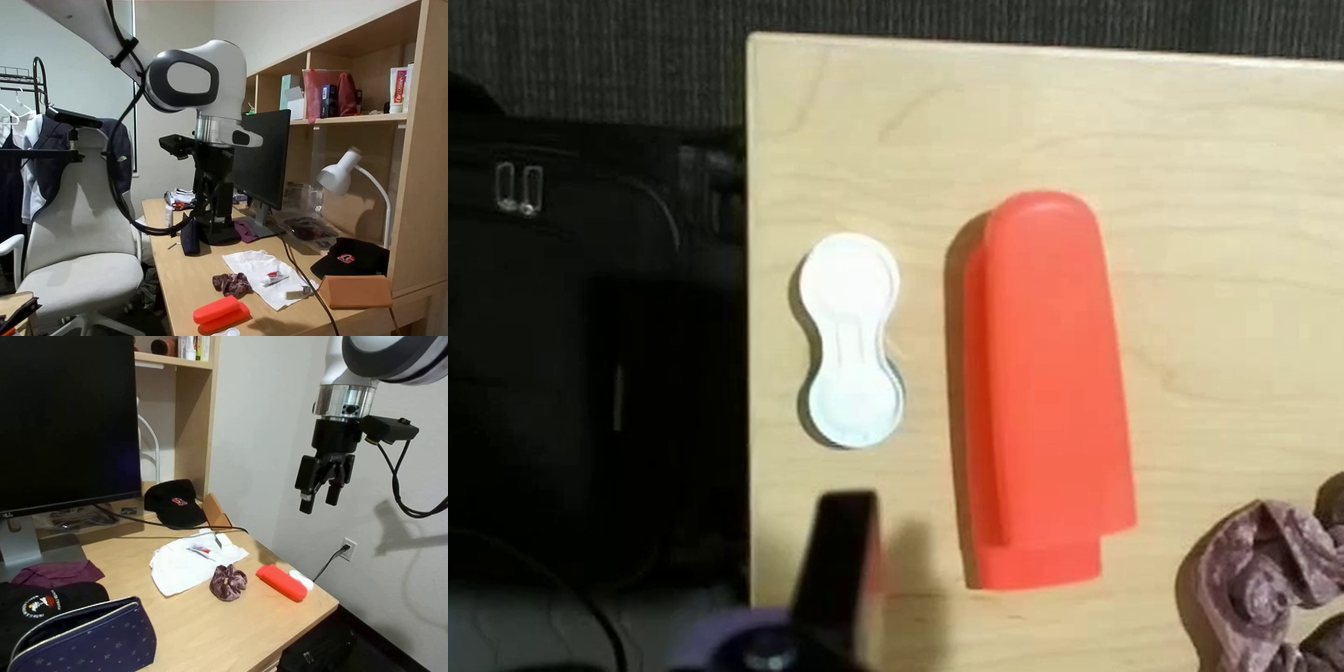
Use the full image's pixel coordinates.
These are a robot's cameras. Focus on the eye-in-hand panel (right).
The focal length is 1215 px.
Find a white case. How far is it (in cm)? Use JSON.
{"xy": [851, 338], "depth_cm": 37.8}
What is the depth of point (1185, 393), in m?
0.40
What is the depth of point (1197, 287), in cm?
39.2
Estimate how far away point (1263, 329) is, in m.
0.40
